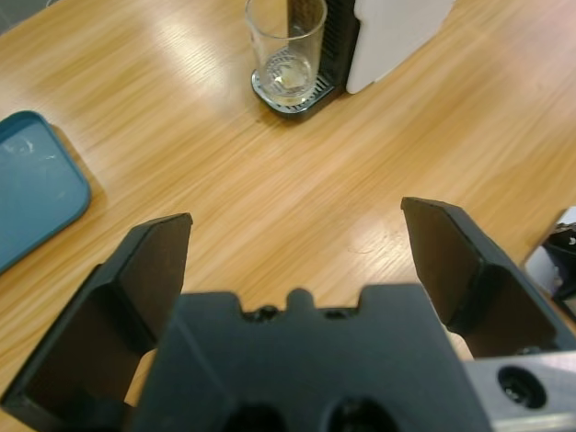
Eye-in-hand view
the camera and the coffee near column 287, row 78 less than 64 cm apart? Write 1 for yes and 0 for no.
1
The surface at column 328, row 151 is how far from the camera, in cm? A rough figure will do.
It's roughly 33 cm from the lens.
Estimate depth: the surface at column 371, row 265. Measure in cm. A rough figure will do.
29 cm from the camera.
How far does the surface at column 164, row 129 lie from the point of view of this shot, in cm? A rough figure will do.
Depth: 34 cm.
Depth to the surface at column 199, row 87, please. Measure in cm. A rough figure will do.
I'd say 36 cm.
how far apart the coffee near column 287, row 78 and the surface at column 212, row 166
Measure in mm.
~127 mm
